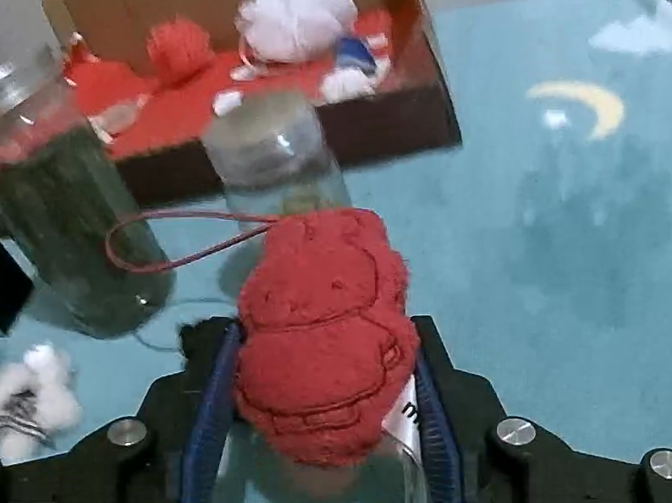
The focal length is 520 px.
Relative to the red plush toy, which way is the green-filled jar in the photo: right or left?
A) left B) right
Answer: A) left
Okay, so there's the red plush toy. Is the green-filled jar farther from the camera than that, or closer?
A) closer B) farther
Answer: B) farther
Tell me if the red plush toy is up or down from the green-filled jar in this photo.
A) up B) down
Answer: B) down
